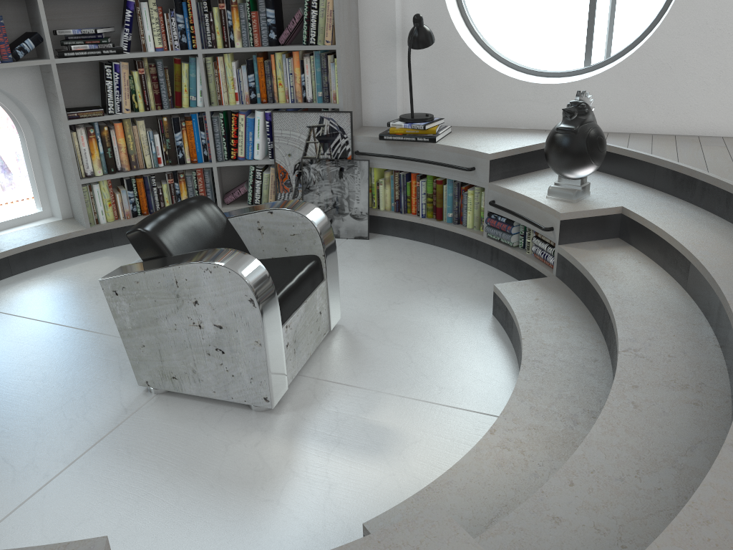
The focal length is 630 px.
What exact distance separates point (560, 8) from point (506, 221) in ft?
70.3

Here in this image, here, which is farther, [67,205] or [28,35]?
[67,205]

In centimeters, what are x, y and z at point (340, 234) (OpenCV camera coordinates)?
(-18, -15, 446)

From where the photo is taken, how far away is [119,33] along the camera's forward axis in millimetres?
4338

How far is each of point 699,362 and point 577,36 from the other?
22751 mm

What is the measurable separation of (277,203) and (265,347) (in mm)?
867

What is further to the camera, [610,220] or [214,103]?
[214,103]

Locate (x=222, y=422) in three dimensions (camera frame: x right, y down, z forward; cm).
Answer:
(-58, 67, 255)

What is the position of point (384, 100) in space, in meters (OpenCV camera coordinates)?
(0.13, -1.11, 4.52)

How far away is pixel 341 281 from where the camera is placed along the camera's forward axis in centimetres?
378

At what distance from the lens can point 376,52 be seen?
4412 mm

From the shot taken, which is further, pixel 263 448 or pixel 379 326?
pixel 379 326

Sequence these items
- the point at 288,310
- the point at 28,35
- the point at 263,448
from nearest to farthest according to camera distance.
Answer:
the point at 263,448 < the point at 288,310 < the point at 28,35

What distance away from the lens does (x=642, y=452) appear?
1785 millimetres

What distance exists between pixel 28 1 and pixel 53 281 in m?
1.75

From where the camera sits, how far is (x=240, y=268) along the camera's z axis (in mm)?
2400

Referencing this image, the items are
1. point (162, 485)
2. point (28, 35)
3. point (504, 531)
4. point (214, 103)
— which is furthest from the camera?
point (214, 103)

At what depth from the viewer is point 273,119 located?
173 inches

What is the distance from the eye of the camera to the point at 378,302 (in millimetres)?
3506

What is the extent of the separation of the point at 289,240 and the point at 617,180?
1980 millimetres

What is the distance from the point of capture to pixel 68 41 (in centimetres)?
401

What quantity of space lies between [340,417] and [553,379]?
85cm

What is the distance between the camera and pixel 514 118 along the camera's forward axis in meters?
4.34
